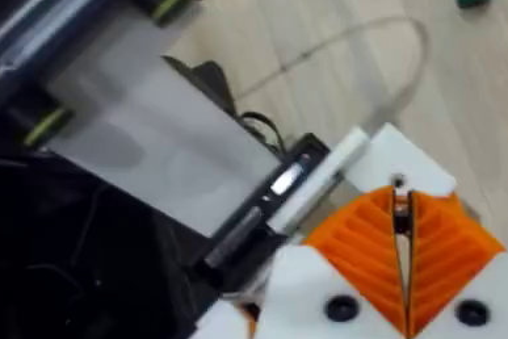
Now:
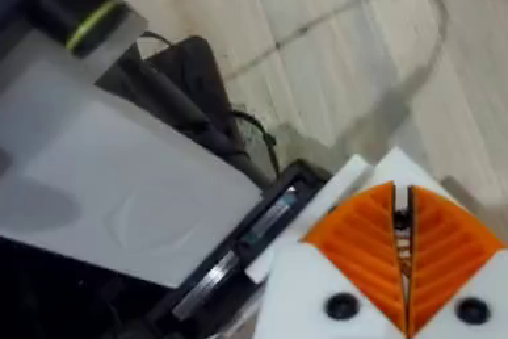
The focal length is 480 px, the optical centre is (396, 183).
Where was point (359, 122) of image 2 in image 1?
hidden
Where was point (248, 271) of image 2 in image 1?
[270, 223]
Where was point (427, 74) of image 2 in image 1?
[413, 91]
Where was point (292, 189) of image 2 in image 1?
[304, 155]
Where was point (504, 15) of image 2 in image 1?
[479, 42]
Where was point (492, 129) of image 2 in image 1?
[471, 138]
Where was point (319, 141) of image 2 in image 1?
hidden
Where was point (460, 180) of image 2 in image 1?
hidden
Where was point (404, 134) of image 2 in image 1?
hidden
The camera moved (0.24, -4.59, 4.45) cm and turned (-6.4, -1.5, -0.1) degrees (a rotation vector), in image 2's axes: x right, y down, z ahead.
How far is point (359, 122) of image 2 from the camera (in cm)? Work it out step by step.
Match in image 1: hidden, so can't triangulate
Depth by eye ~ 40.6 cm
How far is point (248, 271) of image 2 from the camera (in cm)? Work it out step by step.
Match in image 1: (270, 223)
Lens distortion: small
Without the rotation = (270, 223) rotated by (6.4, 1.5, 0.1) degrees = (284, 169)
Shift in y = 169 - 271 = -102 px
Pixels from centre = 169 - 183 = -14 px
Depth = (focal length * move down - pixels from centre * move ahead) / shift = (480 * (-4.59) - (-14) * 4.45) / (-102) = (-2203.2 - (-62.3)) / (-102) = -2140.9 / (-102) = 21.0 cm
